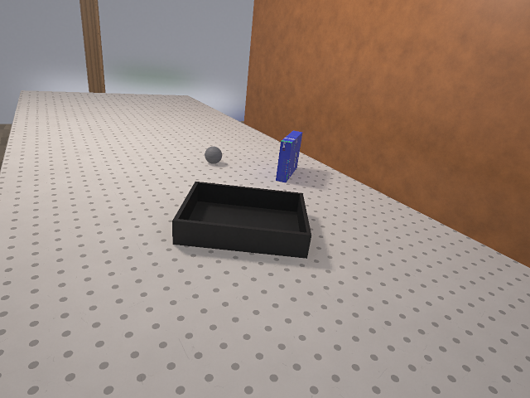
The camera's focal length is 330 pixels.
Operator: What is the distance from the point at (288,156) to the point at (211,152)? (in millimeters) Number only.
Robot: 192
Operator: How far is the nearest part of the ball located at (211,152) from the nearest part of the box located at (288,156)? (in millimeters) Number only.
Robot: 149
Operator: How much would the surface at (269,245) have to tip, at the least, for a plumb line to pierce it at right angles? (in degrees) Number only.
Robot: 90
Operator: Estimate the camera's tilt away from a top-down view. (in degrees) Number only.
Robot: 66
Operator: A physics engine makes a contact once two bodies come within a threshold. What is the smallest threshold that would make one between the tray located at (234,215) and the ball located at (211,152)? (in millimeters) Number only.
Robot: 202
